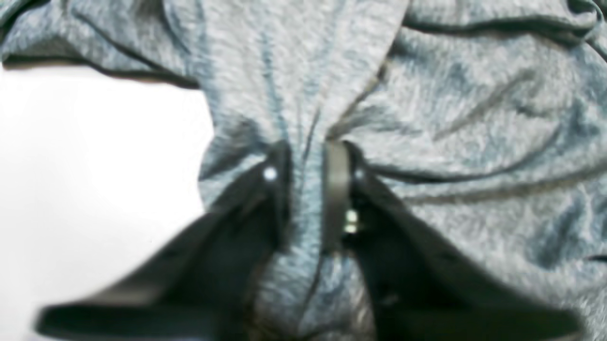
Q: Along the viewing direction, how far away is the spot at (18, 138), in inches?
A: 5.1 in
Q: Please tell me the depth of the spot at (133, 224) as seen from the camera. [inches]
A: 4.9 in
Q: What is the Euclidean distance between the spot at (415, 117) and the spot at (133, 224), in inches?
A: 5.6 in
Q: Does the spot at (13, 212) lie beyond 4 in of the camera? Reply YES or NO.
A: YES
